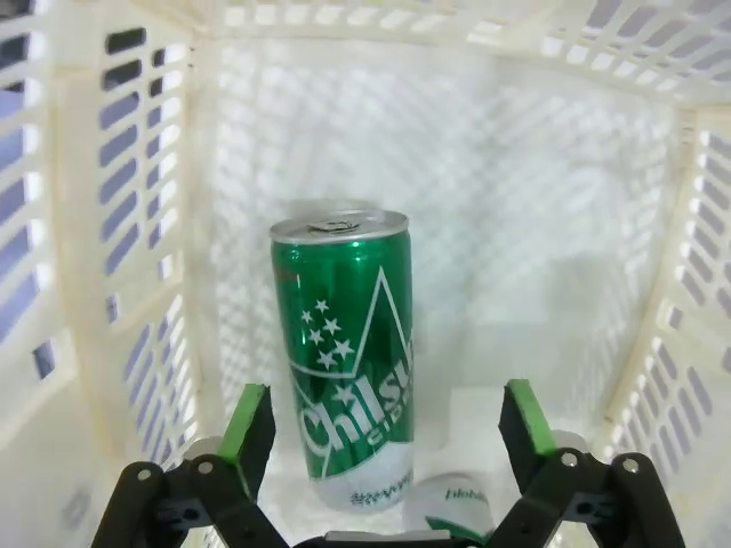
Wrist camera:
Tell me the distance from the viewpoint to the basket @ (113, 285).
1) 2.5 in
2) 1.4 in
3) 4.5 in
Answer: 3)
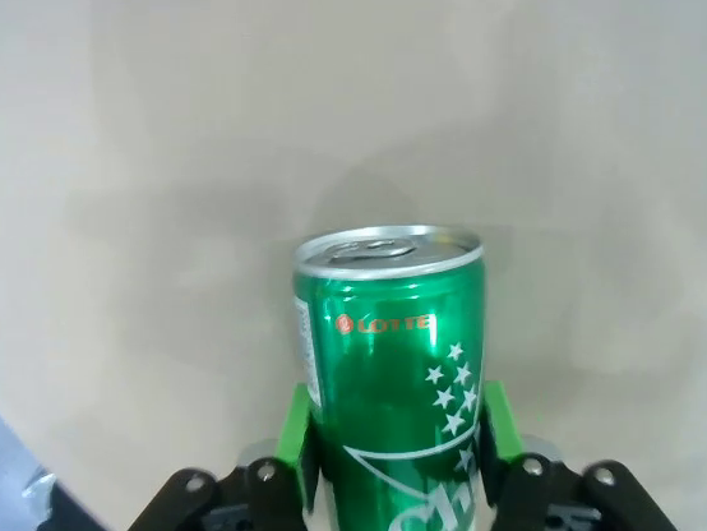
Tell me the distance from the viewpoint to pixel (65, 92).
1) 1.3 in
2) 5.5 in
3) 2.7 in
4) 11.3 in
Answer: 2)
